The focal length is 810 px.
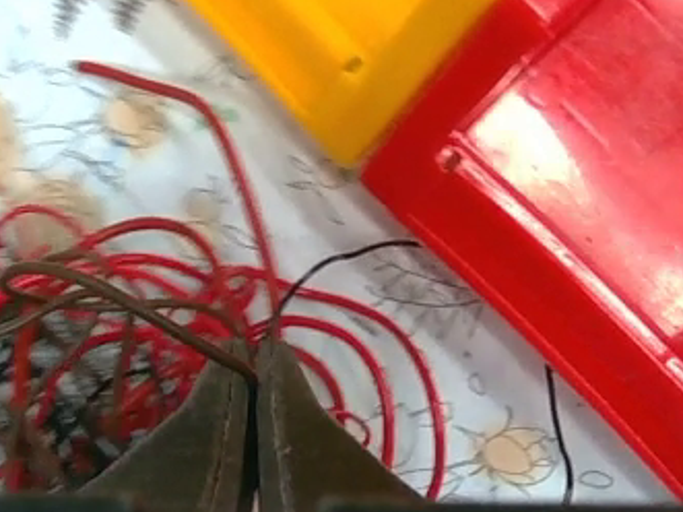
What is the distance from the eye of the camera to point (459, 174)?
17.4 cm

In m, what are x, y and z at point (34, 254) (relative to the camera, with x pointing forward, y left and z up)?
(0.231, 0.090, 0.000)

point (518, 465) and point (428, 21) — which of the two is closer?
point (428, 21)

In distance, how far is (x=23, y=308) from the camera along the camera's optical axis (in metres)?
0.229

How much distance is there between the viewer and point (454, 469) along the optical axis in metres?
0.225

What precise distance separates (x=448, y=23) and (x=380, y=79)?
23 mm

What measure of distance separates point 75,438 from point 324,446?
156 millimetres

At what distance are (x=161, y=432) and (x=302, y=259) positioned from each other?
0.430 feet

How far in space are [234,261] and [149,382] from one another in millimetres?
42

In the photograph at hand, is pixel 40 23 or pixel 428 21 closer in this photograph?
pixel 428 21

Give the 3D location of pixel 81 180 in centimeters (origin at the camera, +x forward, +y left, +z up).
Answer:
(22.9, 7.5, 2.2)

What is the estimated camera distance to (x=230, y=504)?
7.6cm

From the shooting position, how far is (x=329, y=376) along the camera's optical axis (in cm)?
22.5

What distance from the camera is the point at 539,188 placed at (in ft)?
0.709

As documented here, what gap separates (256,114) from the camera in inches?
8.84

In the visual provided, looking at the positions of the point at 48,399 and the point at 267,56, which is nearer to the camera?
the point at 267,56

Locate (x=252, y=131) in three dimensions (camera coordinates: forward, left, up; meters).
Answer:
(0.225, 0.025, 0.035)

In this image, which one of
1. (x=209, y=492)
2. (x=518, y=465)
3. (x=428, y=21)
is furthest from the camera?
(x=518, y=465)

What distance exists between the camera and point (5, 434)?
0.229 metres

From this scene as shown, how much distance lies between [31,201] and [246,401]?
148 millimetres

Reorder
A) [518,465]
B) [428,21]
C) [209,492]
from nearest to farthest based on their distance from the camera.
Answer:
1. [209,492]
2. [428,21]
3. [518,465]

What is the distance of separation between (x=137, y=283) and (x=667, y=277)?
5.58 inches

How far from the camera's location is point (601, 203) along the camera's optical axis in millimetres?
215
